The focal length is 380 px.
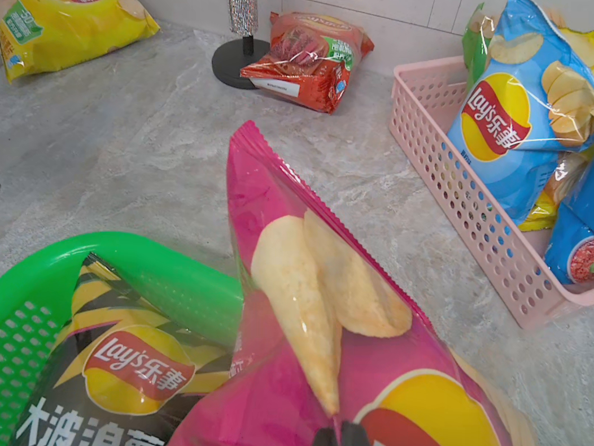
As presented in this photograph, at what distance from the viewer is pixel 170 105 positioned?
57.3cm

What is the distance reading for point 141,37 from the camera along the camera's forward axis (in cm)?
65.8

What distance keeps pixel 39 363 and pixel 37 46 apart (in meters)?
0.458

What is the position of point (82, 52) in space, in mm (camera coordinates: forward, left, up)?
(613, 319, 240)

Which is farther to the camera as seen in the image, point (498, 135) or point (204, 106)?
point (204, 106)

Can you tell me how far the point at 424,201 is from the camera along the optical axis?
45.5 centimetres

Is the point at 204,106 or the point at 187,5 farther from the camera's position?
the point at 187,5

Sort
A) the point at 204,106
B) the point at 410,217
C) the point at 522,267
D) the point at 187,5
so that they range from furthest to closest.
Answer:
the point at 187,5 → the point at 204,106 → the point at 410,217 → the point at 522,267

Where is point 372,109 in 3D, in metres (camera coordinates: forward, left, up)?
(0.566, -0.117, 0.159)

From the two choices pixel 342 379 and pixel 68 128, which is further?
pixel 68 128

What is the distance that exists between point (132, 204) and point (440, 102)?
0.425 metres

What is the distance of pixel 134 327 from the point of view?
26.4 centimetres

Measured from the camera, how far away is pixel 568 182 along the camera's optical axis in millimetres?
381

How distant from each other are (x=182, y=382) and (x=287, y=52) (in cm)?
38.6

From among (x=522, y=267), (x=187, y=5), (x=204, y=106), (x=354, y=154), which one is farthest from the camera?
(x=187, y=5)

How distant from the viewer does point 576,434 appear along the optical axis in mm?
300

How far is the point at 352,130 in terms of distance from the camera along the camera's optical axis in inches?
21.12

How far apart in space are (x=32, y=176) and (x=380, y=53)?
510 millimetres

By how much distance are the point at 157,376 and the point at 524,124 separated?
0.345 metres

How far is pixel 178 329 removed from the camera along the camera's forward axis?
0.276 metres

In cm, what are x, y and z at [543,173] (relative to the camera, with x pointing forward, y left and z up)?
(35.7, -25.0, 4.6)

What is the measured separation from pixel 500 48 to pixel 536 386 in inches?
11.83

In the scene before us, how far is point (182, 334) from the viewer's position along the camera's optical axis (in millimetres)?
273
